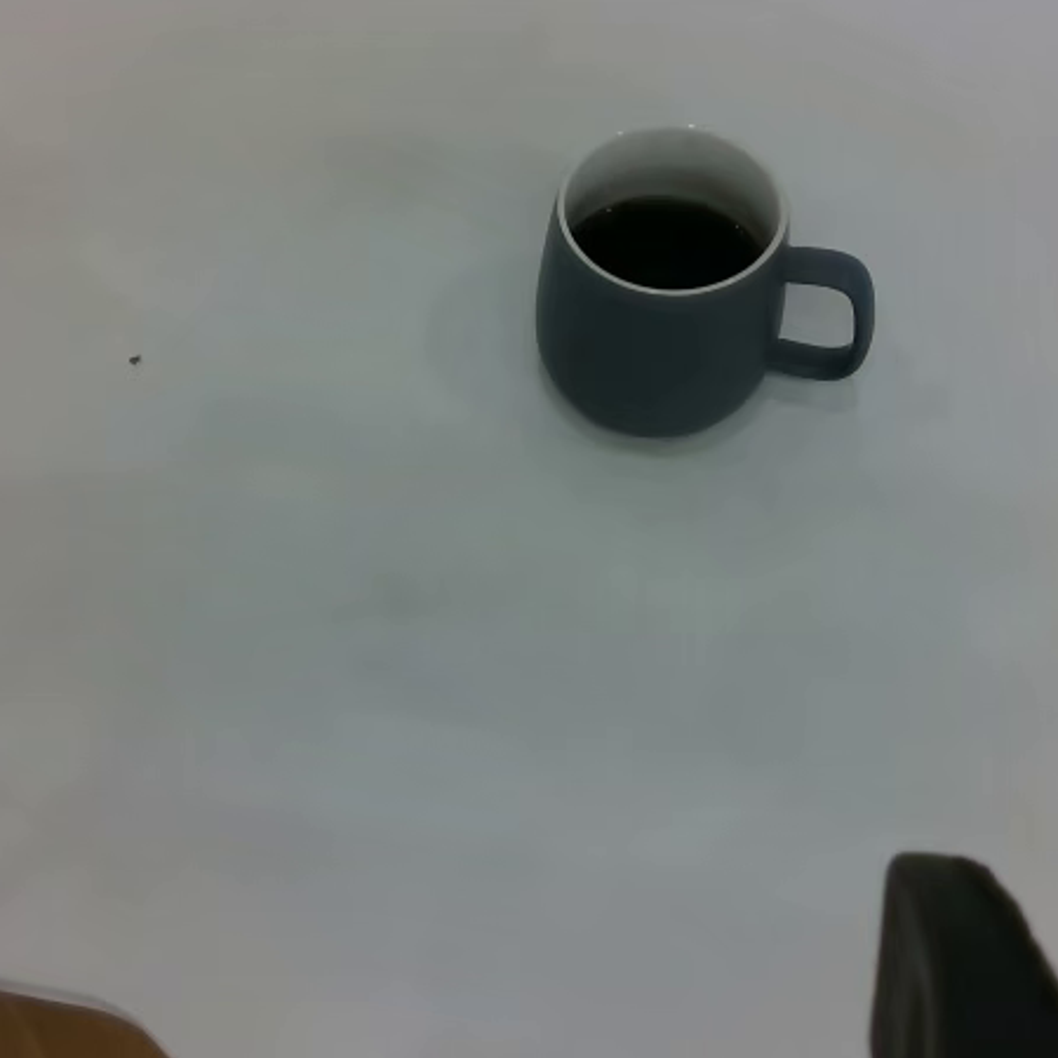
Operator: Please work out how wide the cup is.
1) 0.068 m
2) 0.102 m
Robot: 2)
